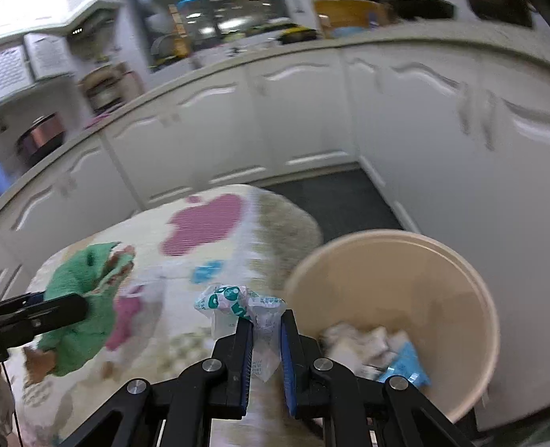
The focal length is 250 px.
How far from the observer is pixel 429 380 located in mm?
276

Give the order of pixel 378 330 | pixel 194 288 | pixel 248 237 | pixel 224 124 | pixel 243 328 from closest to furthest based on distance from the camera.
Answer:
pixel 243 328, pixel 194 288, pixel 248 237, pixel 378 330, pixel 224 124

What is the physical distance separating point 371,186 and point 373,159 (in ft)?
0.564

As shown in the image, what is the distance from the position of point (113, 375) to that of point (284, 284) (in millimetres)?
220

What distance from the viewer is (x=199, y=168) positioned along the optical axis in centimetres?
135.3

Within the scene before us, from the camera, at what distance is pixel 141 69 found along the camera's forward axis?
1.376m

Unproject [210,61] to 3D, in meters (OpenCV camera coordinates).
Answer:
(-0.397, -1.094, 1.329)

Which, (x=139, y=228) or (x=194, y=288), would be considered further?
(x=139, y=228)

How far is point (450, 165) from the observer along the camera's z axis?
455mm

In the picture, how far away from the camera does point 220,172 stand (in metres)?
1.380

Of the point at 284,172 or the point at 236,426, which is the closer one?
the point at 236,426

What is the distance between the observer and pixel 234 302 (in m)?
0.103

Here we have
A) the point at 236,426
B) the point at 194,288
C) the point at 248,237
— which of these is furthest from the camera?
the point at 248,237

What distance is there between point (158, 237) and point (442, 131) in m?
0.626

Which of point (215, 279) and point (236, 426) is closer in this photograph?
point (236, 426)

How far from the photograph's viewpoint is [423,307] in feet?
1.089

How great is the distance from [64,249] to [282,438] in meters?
0.586

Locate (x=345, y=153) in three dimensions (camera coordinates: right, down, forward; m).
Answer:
(0.397, -0.399, 1.308)

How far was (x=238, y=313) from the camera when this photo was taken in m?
0.102

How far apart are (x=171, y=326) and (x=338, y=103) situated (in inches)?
49.42

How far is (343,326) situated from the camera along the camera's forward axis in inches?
15.75

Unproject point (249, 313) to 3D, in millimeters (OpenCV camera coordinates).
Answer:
(-11, 40, 103)

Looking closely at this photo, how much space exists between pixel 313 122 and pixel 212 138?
1.766 feet
